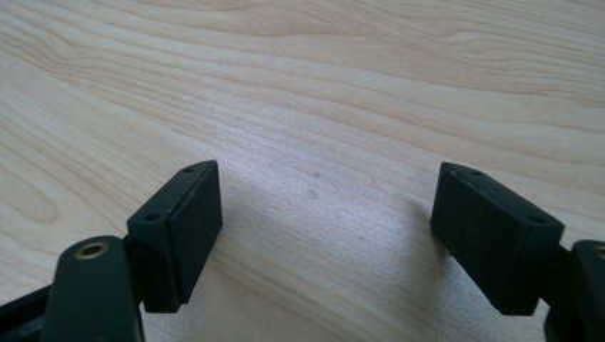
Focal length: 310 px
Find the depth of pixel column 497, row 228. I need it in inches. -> 2.6 in
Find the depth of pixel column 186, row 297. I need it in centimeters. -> 6.5 cm
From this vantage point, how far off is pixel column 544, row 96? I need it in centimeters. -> 12.9 cm
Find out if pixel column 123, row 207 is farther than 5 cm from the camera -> yes
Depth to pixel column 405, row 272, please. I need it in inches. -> 3.8 in
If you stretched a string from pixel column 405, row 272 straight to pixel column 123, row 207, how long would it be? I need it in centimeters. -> 9.6 cm
